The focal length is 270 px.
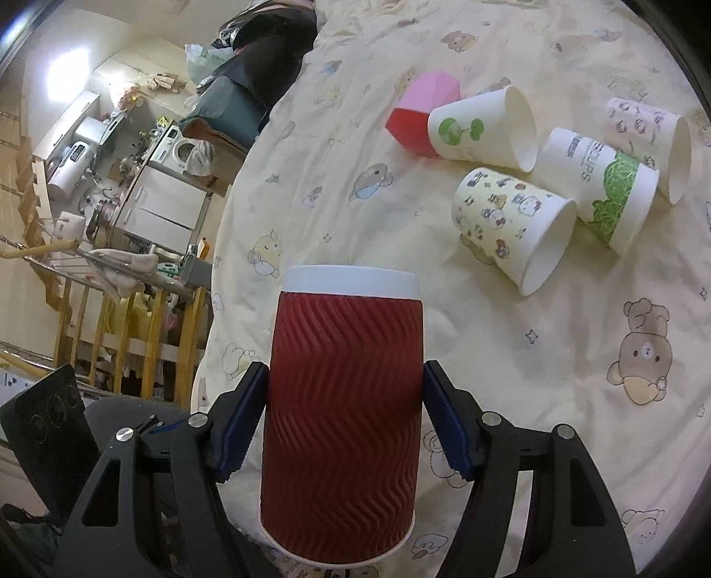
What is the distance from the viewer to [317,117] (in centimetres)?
37.0

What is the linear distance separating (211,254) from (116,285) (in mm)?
856

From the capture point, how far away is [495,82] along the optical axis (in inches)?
7.71

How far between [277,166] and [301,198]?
82 millimetres

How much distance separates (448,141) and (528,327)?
155 mm

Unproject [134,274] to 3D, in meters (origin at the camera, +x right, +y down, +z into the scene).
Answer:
(-1.123, -0.111, 1.144)

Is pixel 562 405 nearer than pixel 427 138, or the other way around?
pixel 562 405

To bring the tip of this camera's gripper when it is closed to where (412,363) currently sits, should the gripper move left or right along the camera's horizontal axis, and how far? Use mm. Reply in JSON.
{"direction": "right", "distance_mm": 25}

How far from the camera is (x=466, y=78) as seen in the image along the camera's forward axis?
22.3 centimetres

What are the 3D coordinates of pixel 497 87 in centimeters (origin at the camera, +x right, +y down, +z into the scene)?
(16.4, -22.2, 19.3)

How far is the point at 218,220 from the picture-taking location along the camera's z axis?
197.3 centimetres

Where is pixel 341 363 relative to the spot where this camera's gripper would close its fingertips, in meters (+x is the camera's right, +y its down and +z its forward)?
(-0.002, -0.014, -0.041)

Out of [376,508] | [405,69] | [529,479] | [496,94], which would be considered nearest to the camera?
[376,508]

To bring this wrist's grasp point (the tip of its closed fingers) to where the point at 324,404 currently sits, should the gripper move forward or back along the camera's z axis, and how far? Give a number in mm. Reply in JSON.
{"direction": "back", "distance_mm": 42}

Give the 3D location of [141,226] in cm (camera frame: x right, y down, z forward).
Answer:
(-176.5, -60.5, 184.2)

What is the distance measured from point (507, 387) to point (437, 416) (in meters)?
0.090

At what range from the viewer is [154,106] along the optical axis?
178.9 centimetres

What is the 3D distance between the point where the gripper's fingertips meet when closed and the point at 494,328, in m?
0.107

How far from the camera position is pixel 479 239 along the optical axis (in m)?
0.156

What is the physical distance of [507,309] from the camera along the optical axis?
0.161m

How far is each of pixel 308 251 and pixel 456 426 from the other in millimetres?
263

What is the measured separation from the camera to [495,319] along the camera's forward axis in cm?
16.5

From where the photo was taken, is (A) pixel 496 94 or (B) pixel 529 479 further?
(A) pixel 496 94

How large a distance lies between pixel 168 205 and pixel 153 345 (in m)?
1.459

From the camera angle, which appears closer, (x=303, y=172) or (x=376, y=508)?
(x=376, y=508)

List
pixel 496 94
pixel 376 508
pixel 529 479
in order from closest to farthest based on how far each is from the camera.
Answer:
pixel 376 508 < pixel 529 479 < pixel 496 94

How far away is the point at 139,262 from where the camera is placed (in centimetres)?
114.3
